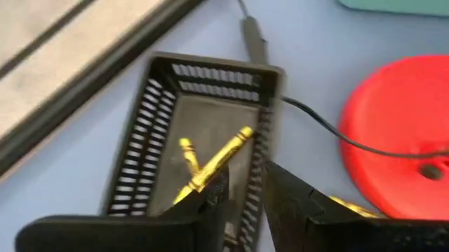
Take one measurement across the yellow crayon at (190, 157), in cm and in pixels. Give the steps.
True span: about 3.5 cm
Edges: (184, 138), (196, 173)
Span in the image = sqrt((196 - 184)^2 + (173 - 138)^2) = 37 px
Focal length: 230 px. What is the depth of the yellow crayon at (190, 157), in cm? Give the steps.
Depth = focal length * true span / span in the image = 230 * 3.5 / 37 = 21.8 cm
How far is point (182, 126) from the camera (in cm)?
22.2
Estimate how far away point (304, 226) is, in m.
0.06
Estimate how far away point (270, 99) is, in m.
0.19
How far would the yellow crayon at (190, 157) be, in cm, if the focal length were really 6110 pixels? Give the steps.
Depth = focal length * true span / span in the image = 6110 * 3.5 / 37 = 578.0 cm
